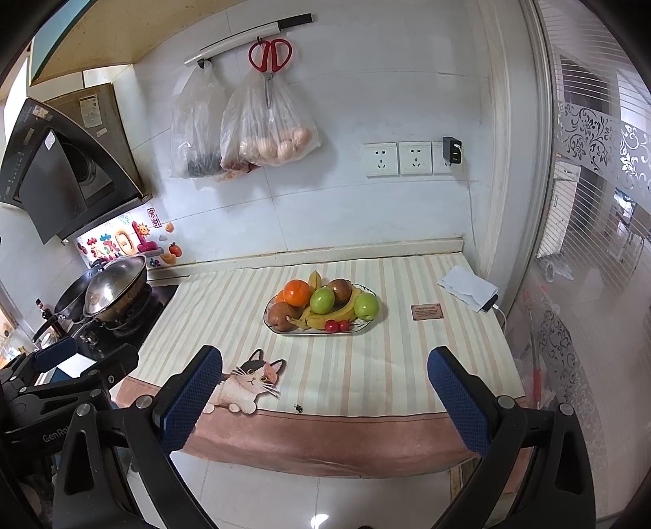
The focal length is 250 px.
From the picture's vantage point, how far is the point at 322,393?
44.7cm

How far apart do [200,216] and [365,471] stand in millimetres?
824

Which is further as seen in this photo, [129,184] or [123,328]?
[123,328]

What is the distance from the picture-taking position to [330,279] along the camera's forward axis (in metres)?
0.72

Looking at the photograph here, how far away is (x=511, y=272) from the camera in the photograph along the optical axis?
0.58 metres

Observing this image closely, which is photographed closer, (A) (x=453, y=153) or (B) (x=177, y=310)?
(A) (x=453, y=153)

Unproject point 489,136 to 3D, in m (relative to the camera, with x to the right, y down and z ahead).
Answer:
(0.409, -0.345, 0.449)

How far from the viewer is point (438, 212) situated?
0.66m

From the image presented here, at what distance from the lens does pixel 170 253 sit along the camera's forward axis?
84.8cm

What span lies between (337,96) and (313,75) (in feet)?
0.26

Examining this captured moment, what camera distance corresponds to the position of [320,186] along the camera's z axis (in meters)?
0.65

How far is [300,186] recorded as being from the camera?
65.4 centimetres

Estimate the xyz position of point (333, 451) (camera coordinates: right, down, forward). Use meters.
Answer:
(0.016, 0.297, 0.353)

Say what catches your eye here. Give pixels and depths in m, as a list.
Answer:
- fruit plate (284, 328): 0.551 m

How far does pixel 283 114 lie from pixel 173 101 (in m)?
0.36

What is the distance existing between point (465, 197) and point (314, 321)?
1.762 ft

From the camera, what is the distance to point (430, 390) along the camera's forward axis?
1.341 ft

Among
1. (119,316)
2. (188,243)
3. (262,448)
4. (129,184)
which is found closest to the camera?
(262,448)
